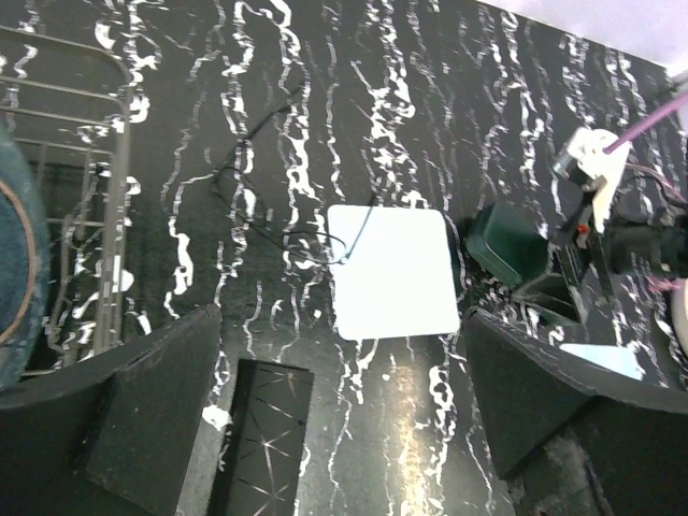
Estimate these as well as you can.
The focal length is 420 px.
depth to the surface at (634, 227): 36.6 cm
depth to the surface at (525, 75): 59.4 cm
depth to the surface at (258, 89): 42.2 cm
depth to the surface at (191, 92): 39.3 cm
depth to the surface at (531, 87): 59.4 cm
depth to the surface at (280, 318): 37.6 cm
